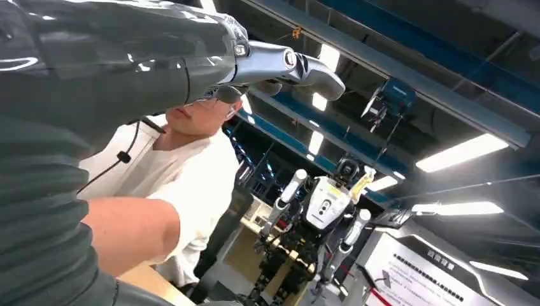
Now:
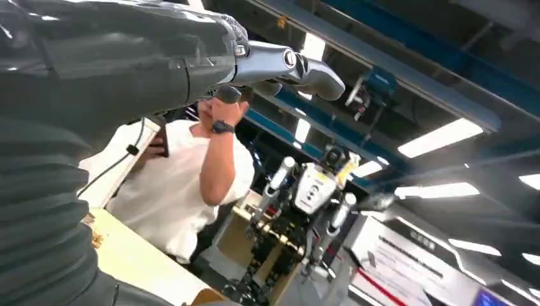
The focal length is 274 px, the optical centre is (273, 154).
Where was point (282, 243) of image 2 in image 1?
[292, 259]
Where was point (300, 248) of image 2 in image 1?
[310, 266]
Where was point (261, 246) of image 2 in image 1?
[270, 261]
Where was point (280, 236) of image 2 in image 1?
[290, 252]
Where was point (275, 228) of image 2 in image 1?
[285, 243]
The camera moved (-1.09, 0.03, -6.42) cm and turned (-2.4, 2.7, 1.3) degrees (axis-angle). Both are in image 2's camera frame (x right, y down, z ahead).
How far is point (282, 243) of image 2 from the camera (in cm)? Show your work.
Match in image 1: (292, 259)
Lens distortion: small
Without the rotation = (292, 259) rotated by (2.4, -2.7, -1.3) degrees = (281, 246)
Disparity in y = 246 - 243 = 3 px, too small to triangulate
Estimated depth: about 221.4 cm
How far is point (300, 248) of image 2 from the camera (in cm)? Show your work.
Match in image 1: (310, 266)
Lens distortion: small
Without the rotation = (310, 266) rotated by (2.4, -2.7, -1.3) degrees = (299, 252)
Disparity in y = 252 - 248 = 4 px, too small to triangulate
Estimated depth: about 221.3 cm
